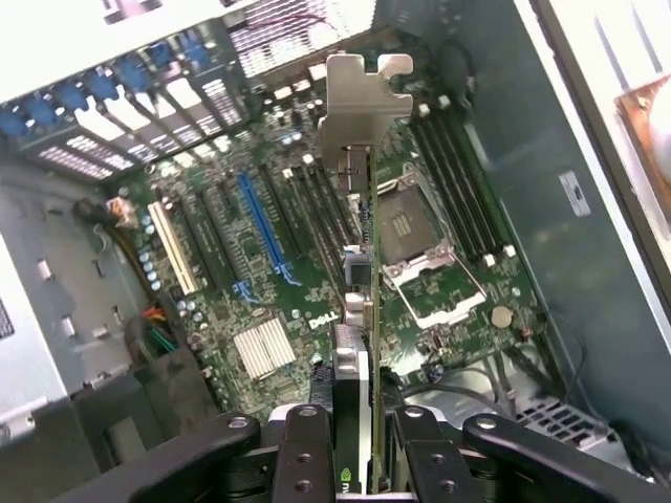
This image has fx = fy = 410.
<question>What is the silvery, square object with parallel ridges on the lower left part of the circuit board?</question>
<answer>It is a finned metal heatsink.</answer>
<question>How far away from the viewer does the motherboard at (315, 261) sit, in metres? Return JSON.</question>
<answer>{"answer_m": 0.377}</answer>
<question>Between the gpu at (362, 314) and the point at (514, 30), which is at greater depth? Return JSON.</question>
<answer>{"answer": "point at (514, 30)"}</answer>
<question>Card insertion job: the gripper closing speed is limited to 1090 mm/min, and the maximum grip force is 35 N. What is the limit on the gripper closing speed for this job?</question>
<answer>The gripper closing speed is limited to 1090 mm/min.</answer>
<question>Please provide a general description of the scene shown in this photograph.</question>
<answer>A black gripper holds an expansion card on edge above the interior of an open computer case. Below it lies a green circuit board with several slots, a processor socket and a finned silver heatsink. The grey metal walls of the case surround the board, and cables are visible near its edges.</answer>
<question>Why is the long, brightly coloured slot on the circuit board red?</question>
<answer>It is blue, not red.</answer>
